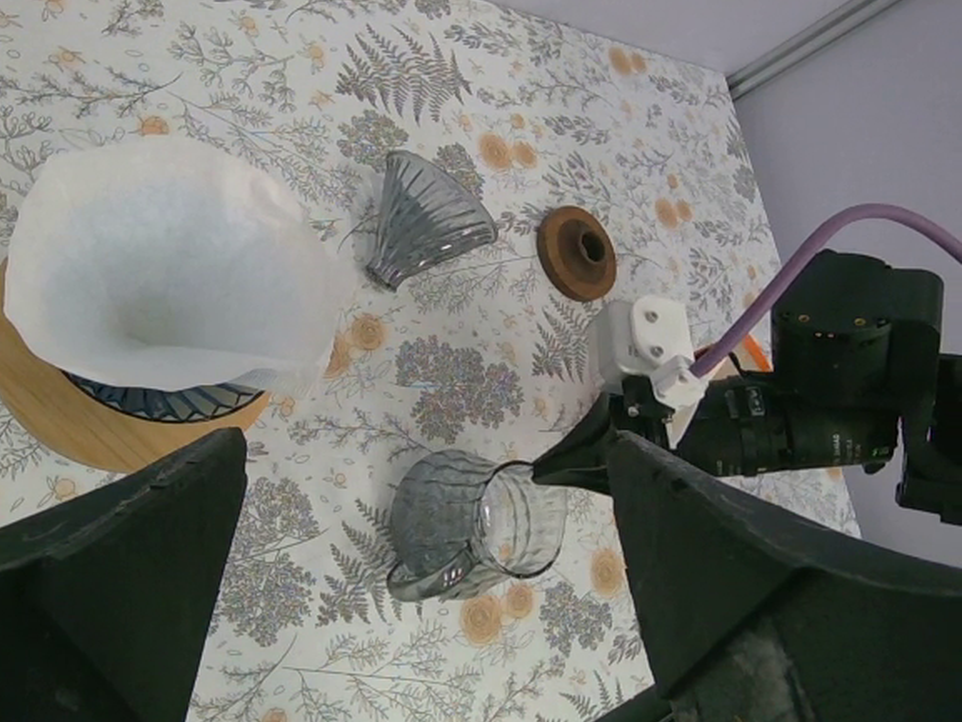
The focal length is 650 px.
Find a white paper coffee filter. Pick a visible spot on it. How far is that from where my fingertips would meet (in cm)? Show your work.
Where the fingertips would meet: at (422, 445), depth ≈ 14.9 cm
White paper coffee filter: at (167, 270), depth ≈ 25.9 cm
Forward = object depth - fingertip depth = 25.9 - 14.9 = 11.0 cm
Right of the fingertips ≈ -10.4 cm
Down from the fingertips ≈ -5.5 cm
Distance = √(forward² + right² + down²) = √(11.0² + (-10.4)² + (-5.5)²) = 16.1 cm
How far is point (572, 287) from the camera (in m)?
0.637
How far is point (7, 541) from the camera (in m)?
0.083
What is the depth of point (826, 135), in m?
0.886
